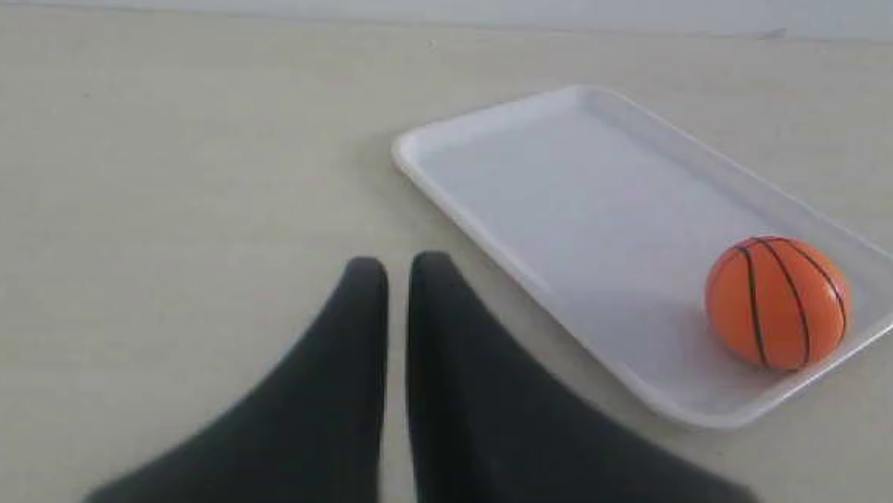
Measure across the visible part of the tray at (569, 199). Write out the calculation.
True size ≈ 27.4 cm
Edge pixels: (424, 126), (834, 368)
Size in pixels = √((834 - 424)² + (368 - 126)²) = 476 px
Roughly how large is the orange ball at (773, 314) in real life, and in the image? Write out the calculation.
True size ≈ 5.9 cm
Edge pixels: (761, 365), (793, 240)
Size in pixels = √((793 - 761)² + (365 - 240)²) = 129 px
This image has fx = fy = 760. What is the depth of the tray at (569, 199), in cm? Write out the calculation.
Depth = focal length · true size / size in pixels = 760 · 27.4 / 476 = 43.7 cm
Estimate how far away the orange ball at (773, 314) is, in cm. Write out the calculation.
Depth = focal length · true size / size in pixels = 760 · 5.9 / 129 = 34.8 cm
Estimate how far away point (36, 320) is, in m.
0.38
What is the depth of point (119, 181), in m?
0.47
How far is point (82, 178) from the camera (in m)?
0.47
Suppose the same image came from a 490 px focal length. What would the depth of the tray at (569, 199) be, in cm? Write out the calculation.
Depth = focal length · true size / size in pixels = 490 · 27.4 / 476 = 28.2 cm
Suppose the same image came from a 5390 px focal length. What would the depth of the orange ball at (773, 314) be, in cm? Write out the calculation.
Depth = focal length · true size / size in pixels = 5390 · 5.9 / 129 = 246.5 cm
